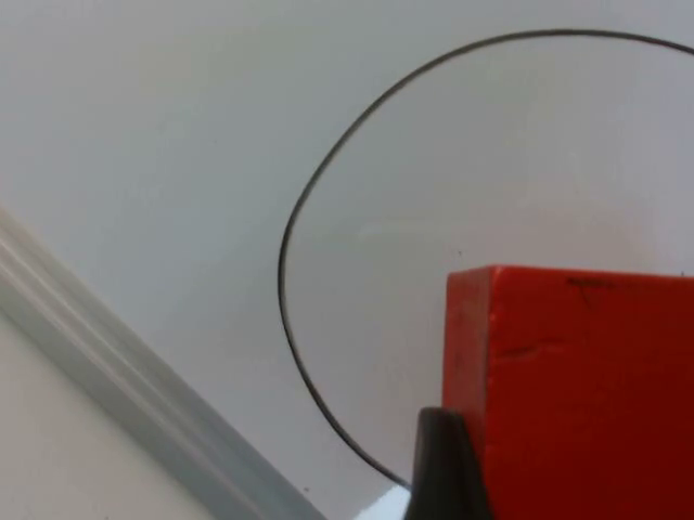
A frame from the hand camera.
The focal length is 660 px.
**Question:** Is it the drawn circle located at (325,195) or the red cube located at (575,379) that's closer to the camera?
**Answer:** the red cube

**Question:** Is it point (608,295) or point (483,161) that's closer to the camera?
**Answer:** point (608,295)

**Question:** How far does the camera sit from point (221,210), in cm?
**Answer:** approx. 14.7 centimeters

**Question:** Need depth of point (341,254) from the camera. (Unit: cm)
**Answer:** approx. 14.6 centimeters

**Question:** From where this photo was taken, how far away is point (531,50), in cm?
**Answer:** approx. 14.5 centimeters

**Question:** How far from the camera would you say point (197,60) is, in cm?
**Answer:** approx. 14.7 centimeters

